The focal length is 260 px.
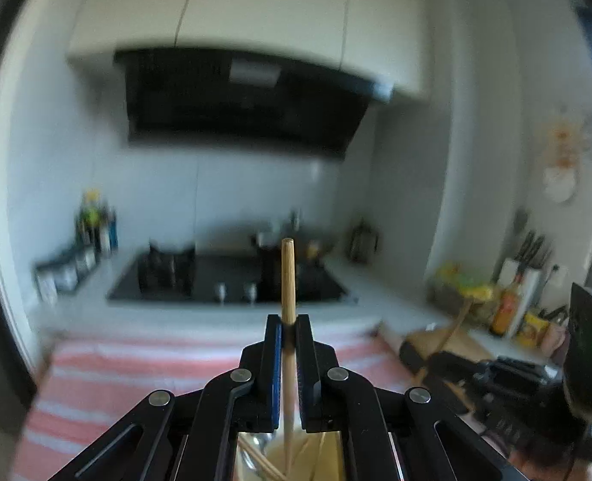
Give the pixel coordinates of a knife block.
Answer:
(523,267)

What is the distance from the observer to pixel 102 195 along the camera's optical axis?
88.3 cm

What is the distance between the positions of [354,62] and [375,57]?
0.297ft

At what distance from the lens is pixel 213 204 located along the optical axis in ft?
3.49

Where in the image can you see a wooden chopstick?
[288, 280]

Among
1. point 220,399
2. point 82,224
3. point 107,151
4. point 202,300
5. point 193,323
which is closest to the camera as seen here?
point 220,399

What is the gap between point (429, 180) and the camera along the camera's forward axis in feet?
2.81

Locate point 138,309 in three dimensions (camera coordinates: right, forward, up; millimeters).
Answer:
(-405, 576, -173)

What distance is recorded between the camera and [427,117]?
83.5cm

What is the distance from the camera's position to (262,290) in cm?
80.1

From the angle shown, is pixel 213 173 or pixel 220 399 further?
pixel 213 173

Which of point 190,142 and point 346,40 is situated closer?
point 346,40

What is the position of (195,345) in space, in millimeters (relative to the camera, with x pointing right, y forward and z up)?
(-228, 535, -237)

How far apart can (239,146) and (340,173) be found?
47.2 centimetres

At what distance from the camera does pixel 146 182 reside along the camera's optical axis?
0.94m

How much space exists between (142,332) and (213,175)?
710 millimetres

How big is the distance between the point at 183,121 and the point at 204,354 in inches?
30.47

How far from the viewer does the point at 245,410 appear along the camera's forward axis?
6.5 cm

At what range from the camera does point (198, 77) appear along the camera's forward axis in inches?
28.03
